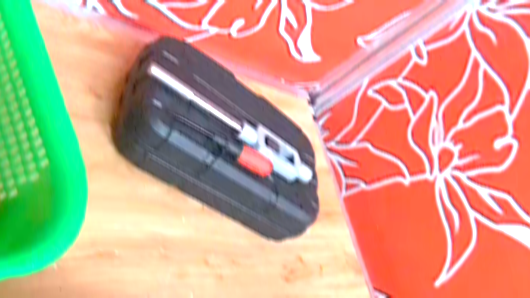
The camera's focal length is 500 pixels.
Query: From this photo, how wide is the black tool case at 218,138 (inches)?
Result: 5.5 inches.
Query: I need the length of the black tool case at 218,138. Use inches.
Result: 9.8 inches.
